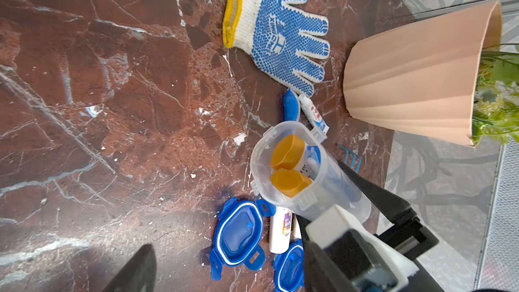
What lateral offset do the fingertips have to make up to be aligned with the glove?
Right by 5.3 centimetres.
need to line the fingers up with the white bottle seen at (281, 219), which way, left or right?
Right.
How much farther forward along the gripper's axis is the glove than the fingertips?
26.3 centimetres.
Check the wrist cam and decide if the hand goes up or down to aim at the glove.
Up.
Given the gripper's current pointing direction, how far ahead of the fingertips is the white bottle seen at (281, 219)?
18.4 centimetres.
